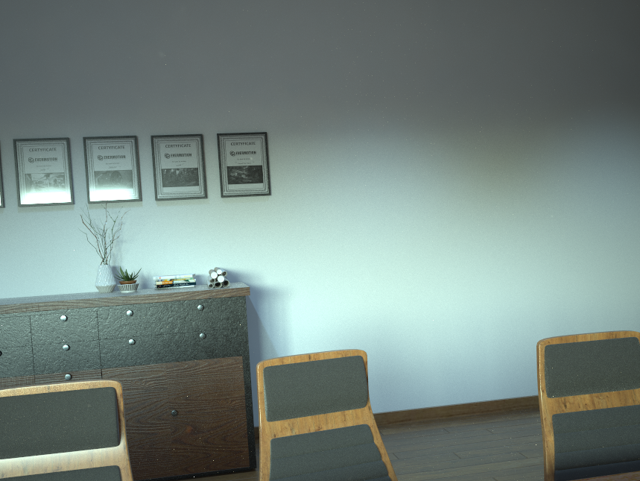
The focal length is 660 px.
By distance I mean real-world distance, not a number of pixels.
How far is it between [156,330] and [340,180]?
189 cm

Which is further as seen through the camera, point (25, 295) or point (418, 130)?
point (418, 130)

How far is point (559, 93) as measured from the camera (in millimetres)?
5599

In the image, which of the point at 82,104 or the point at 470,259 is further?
the point at 470,259

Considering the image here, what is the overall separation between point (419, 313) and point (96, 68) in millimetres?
3103

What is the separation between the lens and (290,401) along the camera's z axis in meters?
2.17

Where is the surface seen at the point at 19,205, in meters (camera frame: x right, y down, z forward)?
(-2.16, -0.25, 4.76)

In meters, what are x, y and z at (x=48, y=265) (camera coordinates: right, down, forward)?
(-1.98, 0.19, 4.82)

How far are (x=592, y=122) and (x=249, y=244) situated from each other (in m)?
3.09

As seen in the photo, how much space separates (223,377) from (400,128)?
2.43m

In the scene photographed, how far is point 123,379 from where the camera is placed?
4.19 metres

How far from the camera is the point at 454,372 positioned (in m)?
5.39

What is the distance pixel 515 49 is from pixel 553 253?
1726mm

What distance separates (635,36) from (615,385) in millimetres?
4449

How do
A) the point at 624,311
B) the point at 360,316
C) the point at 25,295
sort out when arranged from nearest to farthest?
the point at 25,295 → the point at 360,316 → the point at 624,311

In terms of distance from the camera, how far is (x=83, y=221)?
4.66 meters

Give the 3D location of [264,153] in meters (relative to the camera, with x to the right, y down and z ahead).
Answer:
(-0.42, -0.66, 5.10)

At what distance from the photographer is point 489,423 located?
511 cm

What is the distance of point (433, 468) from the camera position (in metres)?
4.20

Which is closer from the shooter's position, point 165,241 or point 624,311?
point 165,241

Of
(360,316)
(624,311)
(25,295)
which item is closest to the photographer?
(25,295)

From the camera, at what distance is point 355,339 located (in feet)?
17.2

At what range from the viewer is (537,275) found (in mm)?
5543
